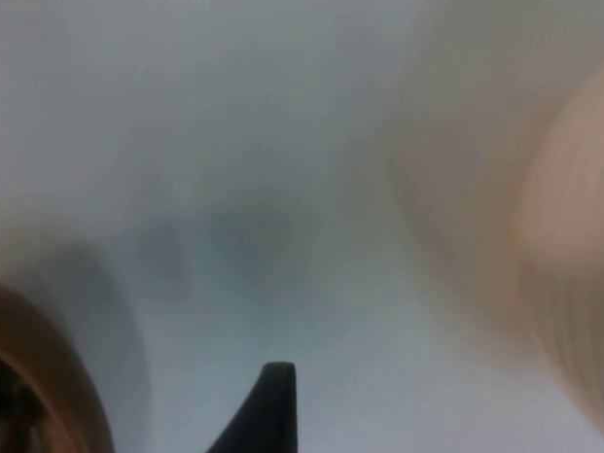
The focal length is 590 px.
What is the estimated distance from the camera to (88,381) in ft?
0.49

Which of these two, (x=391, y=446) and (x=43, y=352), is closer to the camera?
(x=43, y=352)

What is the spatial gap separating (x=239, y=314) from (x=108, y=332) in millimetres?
34

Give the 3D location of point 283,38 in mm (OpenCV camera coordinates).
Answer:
(-5, -49, 156)

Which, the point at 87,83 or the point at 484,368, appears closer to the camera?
the point at 87,83

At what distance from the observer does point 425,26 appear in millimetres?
170

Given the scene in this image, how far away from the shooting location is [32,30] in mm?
136

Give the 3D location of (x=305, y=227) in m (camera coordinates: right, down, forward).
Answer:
(0.001, 0.000, 0.166)

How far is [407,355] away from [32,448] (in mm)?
106

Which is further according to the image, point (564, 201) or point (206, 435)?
point (564, 201)

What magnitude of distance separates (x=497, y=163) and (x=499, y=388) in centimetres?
7.4

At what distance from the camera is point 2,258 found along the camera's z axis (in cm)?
14.0

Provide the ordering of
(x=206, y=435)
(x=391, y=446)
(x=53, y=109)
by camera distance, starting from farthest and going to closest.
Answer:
(x=391, y=446), (x=206, y=435), (x=53, y=109)

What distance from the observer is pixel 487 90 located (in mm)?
181

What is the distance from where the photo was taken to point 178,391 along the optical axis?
0.16 metres

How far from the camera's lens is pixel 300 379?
172mm

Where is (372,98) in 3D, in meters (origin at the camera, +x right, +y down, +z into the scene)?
(0.020, -0.036, 0.168)

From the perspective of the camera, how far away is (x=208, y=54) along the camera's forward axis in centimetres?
15.0

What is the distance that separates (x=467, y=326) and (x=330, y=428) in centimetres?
5.4

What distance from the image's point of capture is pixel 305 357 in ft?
0.56

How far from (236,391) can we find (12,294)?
0.06 metres

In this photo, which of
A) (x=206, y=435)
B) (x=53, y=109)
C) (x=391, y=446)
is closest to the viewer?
(x=53, y=109)

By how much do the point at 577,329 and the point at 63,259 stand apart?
0.16 meters
